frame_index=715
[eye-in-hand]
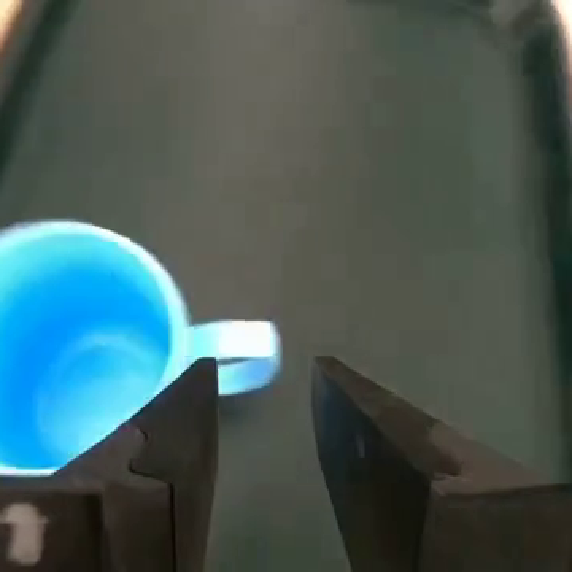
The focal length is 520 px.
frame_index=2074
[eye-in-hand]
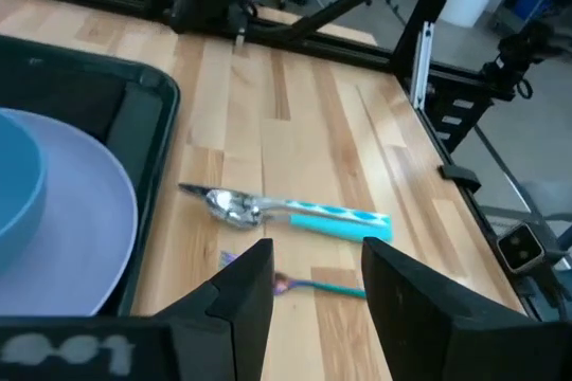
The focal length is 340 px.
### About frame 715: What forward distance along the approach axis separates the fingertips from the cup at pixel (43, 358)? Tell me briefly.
11.6cm from the fingertips.

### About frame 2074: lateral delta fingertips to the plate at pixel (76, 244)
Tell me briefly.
Something like 17.6cm to the left.

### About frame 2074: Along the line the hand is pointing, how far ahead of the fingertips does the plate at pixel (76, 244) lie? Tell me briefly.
Approx. 13.7cm.

